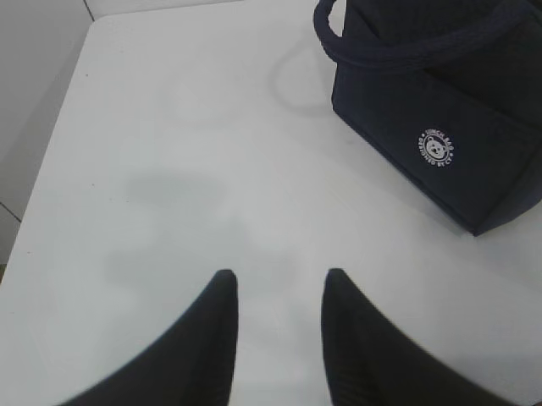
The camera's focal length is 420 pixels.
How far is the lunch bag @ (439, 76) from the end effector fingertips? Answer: 0.26 m
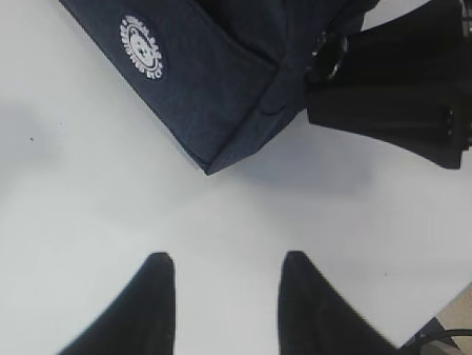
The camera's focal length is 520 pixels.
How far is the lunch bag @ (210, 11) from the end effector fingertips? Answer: 0.12 m
